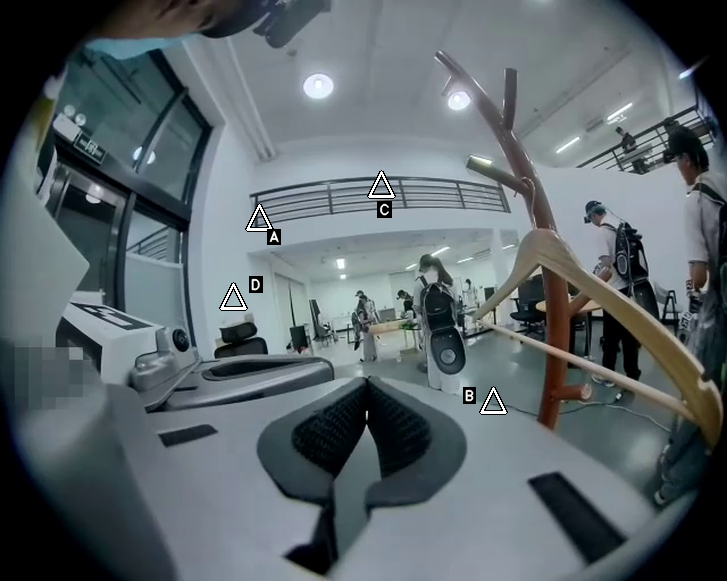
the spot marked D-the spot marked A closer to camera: The spot marked D.
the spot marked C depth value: 3.46 meters.
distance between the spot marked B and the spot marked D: 3.83 meters.
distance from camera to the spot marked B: 1.43 meters.
